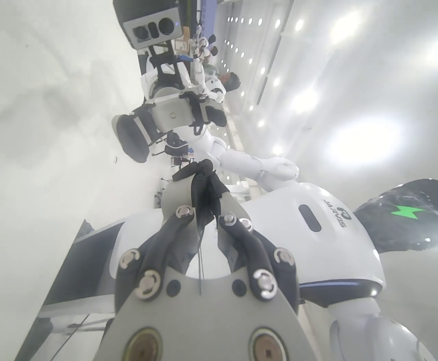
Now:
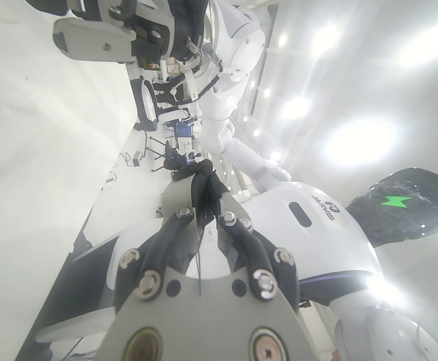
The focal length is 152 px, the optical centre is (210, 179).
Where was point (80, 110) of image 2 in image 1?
[84, 88]
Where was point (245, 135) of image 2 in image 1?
[249, 126]
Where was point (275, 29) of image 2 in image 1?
[293, 13]
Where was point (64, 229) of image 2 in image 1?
[66, 220]
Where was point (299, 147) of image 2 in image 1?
[303, 142]
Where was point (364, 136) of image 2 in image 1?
[370, 137]
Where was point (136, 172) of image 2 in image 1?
hidden
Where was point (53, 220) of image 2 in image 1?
[54, 210]
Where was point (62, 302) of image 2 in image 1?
[62, 285]
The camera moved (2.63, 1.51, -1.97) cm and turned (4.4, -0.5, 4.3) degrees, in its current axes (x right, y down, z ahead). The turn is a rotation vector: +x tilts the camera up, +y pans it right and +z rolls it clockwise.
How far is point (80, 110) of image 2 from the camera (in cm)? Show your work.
Same point in image 1: (84, 88)
Lens distortion: small
Corrected for the turn = (84, 88) rotated by (-4.4, 0.5, -4.3) degrees = (85, 113)
Parallax in x = 85 - 80 = 5 px, too small to triangulate
Depth by eye ≈ 31.6 cm
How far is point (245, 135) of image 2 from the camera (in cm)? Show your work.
Same point in image 1: (249, 126)
Lens distortion: small
Corrected for the turn = (249, 126) rotated by (-4.4, 0.5, -4.3) degrees = (246, 136)
Parallax in x = 246 - 245 = 1 px, too small to triangulate
Depth by eye ≈ 620.4 cm
